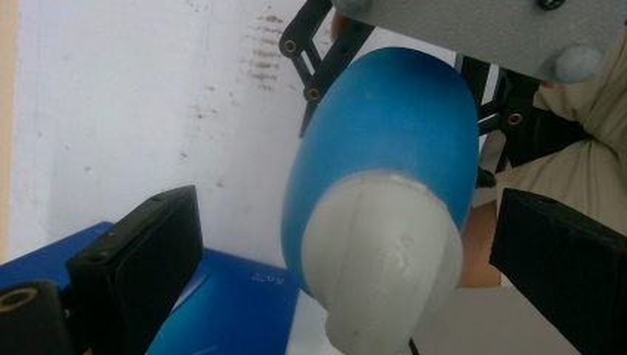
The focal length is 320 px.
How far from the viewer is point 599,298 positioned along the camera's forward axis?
0.207 feet

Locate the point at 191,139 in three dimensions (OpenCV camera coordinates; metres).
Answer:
(-0.134, -0.042, 0.352)

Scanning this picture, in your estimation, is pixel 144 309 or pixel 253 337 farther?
pixel 253 337

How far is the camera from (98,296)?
6.0 centimetres

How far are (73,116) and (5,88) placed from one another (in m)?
0.079

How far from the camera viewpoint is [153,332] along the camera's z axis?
0.073 metres

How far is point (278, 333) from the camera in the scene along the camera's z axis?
273 mm

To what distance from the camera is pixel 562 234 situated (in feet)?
0.233

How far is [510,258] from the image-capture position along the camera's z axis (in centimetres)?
8.8

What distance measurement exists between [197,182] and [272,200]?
0.286ft

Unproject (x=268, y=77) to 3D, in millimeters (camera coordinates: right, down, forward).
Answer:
(-47, -105, 335)

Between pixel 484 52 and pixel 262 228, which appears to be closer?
pixel 484 52

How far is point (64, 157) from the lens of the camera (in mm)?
364

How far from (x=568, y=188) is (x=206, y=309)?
39.4 cm

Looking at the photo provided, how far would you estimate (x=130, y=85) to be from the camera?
0.344 meters

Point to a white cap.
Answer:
(377, 250)

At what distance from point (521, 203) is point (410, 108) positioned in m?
0.038

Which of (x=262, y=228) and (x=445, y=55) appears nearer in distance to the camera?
(x=445, y=55)
